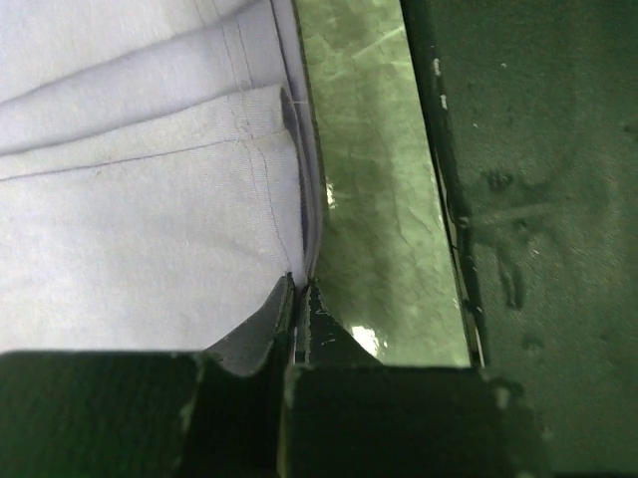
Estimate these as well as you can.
> For this image, is the spot at pixel (258,105) less than 6 centimeters away from the camera?
[A] Yes
[B] No
B
> Depth estimate for the spot at pixel (359,258), please.
[A] 7.5 centimeters
[B] 14.7 centimeters
B
> Roughly how far is the spot at pixel (622,227) from the spot at pixel (258,105) in the actual scene?
[A] 7.5 centimeters
[B] 12.6 centimeters
B
> Camera-wise, the spot at pixel (93,266) or the spot at pixel (625,194), which is closer?
[A] the spot at pixel (625,194)
[B] the spot at pixel (93,266)
A
> Tell me if the spot at pixel (221,49) is beyond 19 centimeters from the camera.
[A] No
[B] Yes
A
> If I'm looking through this camera, how far away is the spot at pixel (622,227)?
[A] 12.2 centimeters
[B] 18.3 centimeters
A
> Estimate the distance between the camera and the spot at pixel (300,104).
[A] 7.4 centimeters
[B] 13.6 centimeters
[C] 25.1 centimeters
[D] 46.5 centimeters
B
